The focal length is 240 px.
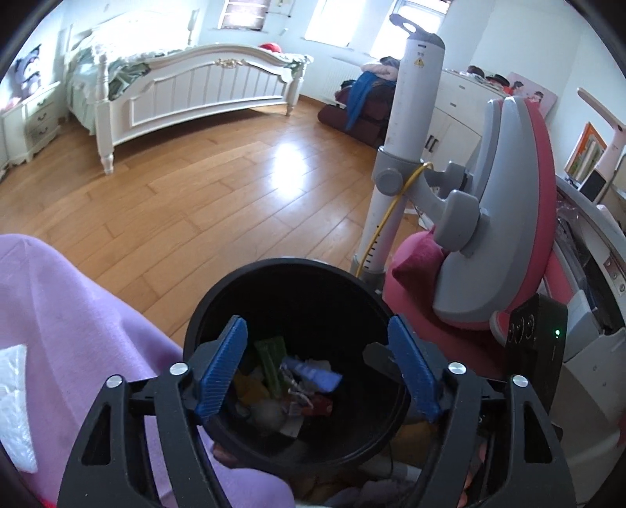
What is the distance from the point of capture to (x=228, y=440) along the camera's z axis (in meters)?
0.162

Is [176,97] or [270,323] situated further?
[176,97]

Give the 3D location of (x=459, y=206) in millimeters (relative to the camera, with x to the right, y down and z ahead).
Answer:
(203, -78, 290)

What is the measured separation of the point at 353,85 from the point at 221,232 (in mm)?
1955

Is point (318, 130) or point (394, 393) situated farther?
point (318, 130)

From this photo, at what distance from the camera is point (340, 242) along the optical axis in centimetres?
106.0

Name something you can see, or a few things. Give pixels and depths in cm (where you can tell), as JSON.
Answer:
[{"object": "green wrapper", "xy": [270, 364], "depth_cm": 43.8}, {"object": "yellow cable", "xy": [391, 207]}, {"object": "round black bin", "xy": [294, 263], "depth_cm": 31.8}, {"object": "purple cloth", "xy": [78, 313]}, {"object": "blue packet", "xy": [313, 373]}, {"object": "white bed", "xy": [196, 90], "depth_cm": 113.3}]

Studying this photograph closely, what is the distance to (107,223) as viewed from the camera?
28.94 inches

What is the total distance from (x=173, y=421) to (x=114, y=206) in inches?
46.79

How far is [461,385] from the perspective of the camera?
6.7 centimetres

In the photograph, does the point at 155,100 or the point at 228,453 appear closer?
the point at 228,453

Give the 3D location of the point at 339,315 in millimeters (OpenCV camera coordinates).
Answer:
(39, 85, 373)

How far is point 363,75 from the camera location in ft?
5.797

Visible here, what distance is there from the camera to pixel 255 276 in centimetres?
29.9

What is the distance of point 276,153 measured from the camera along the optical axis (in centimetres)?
147.3

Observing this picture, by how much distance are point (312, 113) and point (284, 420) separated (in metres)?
2.855

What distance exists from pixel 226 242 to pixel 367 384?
724mm

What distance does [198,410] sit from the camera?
0.061 metres
